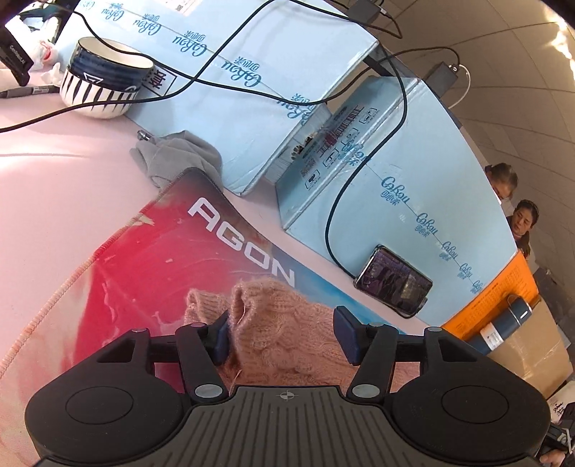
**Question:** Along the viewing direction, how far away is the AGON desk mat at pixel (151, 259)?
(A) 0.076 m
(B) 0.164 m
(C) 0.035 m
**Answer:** B

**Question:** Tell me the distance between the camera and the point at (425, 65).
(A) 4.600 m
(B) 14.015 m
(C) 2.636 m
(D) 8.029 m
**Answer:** C

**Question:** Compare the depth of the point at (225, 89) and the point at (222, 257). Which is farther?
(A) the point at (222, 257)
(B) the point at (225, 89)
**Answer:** B

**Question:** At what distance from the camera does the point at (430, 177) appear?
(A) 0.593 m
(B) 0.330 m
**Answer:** B

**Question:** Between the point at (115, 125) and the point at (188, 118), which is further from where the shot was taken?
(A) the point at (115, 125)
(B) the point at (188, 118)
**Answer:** B

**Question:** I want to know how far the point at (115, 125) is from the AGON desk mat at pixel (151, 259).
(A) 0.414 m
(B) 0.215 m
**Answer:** B

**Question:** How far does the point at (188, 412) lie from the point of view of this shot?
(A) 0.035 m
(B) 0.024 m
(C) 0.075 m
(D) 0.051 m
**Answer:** D

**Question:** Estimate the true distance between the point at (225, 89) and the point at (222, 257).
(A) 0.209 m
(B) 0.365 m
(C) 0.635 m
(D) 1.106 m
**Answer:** A

